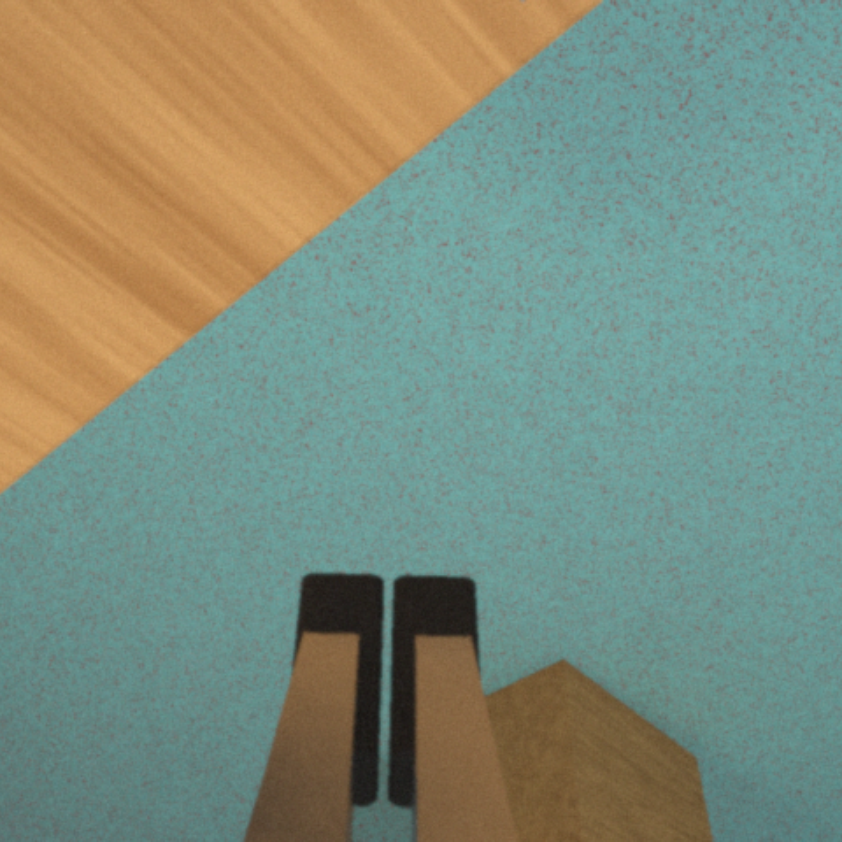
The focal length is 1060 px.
left or right of the gripper, pixel (x=344, y=88)?

The answer is left.

What distance is pixel (x=344, y=88) from the camera at in inches?

8.9 in.

Tell the distance of the fingers tips to pixel (x=499, y=55). Answer in inches.

That's about 5.7 in.

